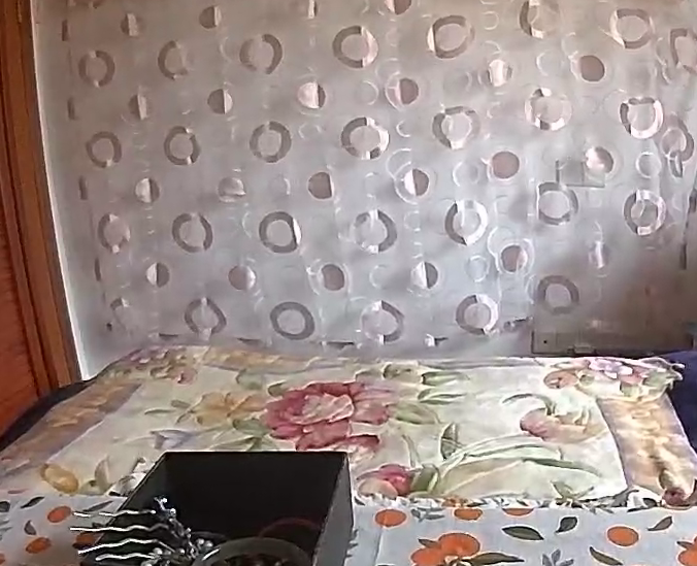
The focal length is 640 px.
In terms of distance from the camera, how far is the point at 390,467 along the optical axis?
100.5 cm

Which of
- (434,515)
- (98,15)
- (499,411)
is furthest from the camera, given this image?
(98,15)

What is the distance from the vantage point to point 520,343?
2.195 m

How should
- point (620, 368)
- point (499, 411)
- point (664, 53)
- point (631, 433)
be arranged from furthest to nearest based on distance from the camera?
point (664, 53)
point (620, 368)
point (499, 411)
point (631, 433)

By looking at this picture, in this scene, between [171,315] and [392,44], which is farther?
[171,315]

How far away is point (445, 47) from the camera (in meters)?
2.030

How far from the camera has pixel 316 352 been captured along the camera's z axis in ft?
7.542

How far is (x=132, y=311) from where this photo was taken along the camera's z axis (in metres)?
2.365

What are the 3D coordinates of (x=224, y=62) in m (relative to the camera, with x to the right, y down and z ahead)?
(-0.422, -0.800, 2.139)

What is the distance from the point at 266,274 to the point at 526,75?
1.143 m

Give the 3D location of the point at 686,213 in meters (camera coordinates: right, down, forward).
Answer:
(1.157, -0.298, 1.988)

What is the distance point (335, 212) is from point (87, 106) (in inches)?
40.79

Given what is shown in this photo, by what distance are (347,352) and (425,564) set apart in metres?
1.936

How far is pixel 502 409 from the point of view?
1202 mm

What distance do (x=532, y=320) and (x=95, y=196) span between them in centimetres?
166.8

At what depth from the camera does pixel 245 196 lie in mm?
2227

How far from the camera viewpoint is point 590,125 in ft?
6.542

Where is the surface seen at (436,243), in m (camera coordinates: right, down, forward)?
(0.299, -0.140, 2.172)

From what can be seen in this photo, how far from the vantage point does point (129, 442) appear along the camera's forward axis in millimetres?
1116

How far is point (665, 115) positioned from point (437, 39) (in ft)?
2.615

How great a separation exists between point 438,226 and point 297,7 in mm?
908

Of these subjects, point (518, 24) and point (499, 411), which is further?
point (518, 24)
